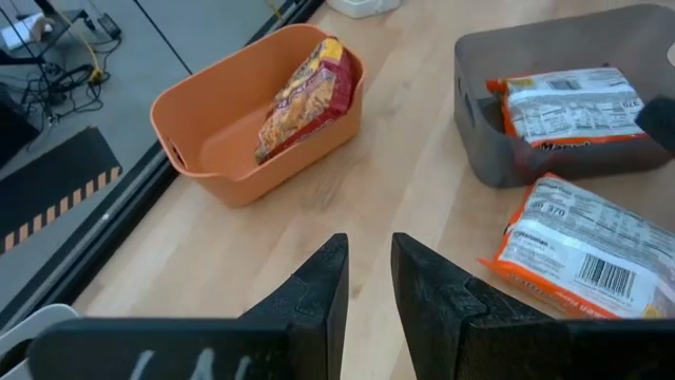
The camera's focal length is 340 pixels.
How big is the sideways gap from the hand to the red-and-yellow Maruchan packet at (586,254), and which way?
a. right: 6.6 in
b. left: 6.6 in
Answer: a
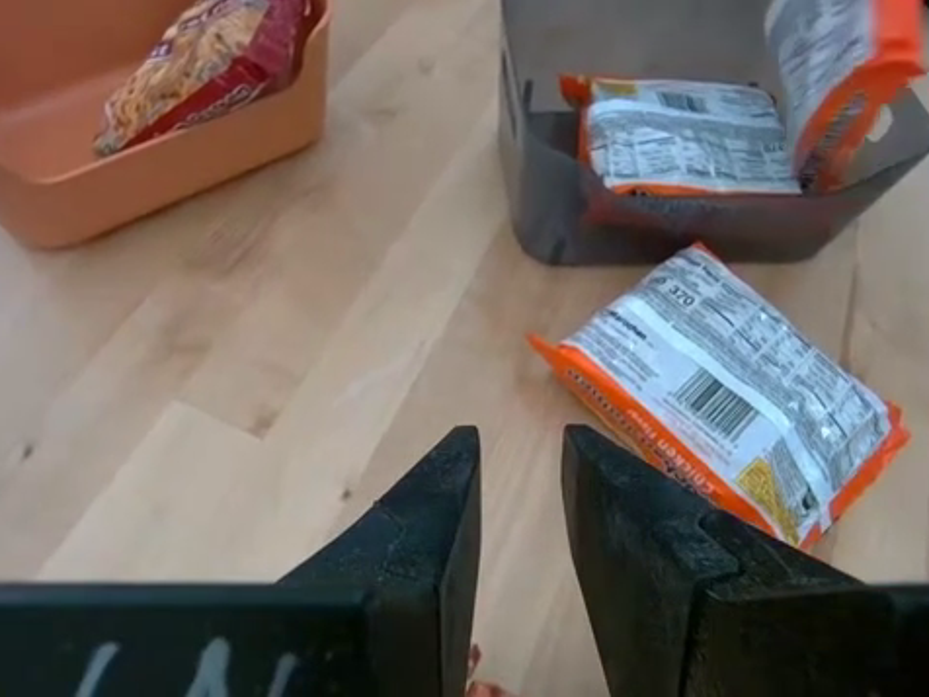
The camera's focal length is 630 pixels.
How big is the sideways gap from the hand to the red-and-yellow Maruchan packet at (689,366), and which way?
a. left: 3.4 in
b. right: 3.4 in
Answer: b
